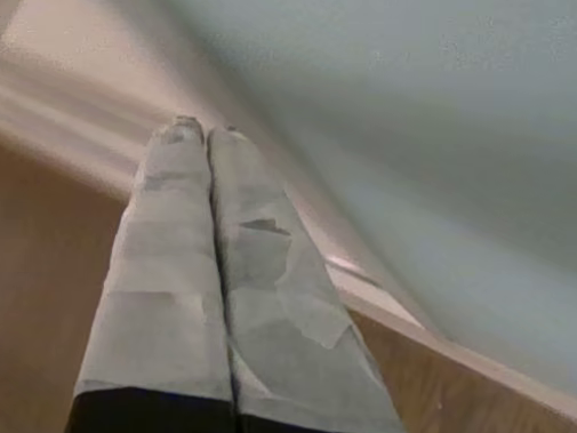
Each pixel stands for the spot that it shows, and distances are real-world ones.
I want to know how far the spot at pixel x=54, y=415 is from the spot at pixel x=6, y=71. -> 0.472 metres
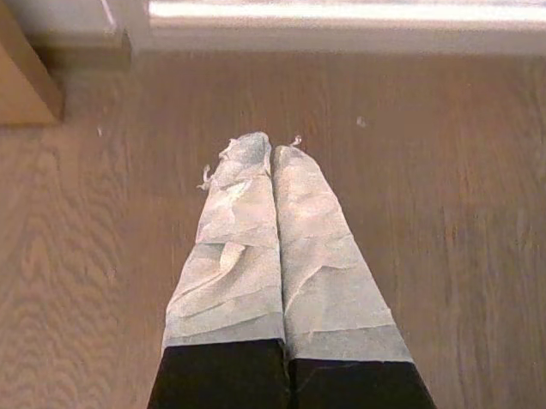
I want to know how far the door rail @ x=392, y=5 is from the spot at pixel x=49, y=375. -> 0.660 metres
